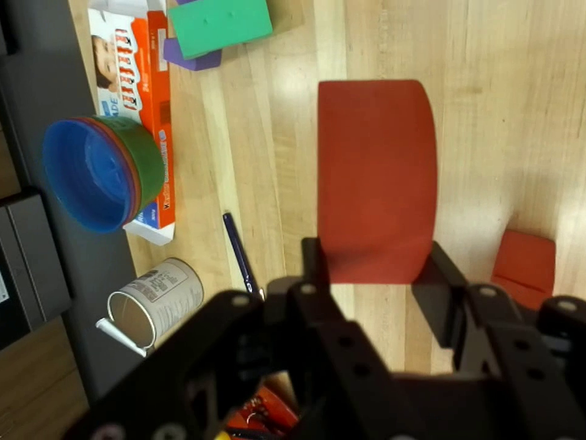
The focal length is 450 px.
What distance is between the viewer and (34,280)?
8.391 feet

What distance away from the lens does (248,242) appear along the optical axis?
1.630 feet

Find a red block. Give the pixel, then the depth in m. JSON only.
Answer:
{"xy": [377, 177], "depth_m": 0.145}

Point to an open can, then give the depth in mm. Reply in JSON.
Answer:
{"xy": [164, 300], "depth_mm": 520}

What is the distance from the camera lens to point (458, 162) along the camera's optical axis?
13.76 inches

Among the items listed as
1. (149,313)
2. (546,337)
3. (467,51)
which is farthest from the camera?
(149,313)

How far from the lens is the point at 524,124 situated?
31.6 centimetres

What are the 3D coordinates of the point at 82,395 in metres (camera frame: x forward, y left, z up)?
(3.097, 1.456, -1.216)

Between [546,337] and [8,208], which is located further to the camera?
[8,208]

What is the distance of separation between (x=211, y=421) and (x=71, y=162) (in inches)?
18.04

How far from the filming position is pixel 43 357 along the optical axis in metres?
2.750

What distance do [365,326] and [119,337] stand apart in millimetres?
293

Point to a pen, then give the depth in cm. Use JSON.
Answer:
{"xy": [238, 250], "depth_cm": 49.9}

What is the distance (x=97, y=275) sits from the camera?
8.491 ft

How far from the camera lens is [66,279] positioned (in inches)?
109.16

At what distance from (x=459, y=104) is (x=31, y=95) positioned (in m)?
2.455

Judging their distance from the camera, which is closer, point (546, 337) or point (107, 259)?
point (546, 337)

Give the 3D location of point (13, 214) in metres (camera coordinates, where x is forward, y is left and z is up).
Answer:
(2.380, 1.489, 0.031)

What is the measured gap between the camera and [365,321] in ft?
1.516

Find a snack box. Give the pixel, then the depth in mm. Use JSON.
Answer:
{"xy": [145, 104], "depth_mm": 456}

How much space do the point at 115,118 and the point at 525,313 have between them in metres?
0.433
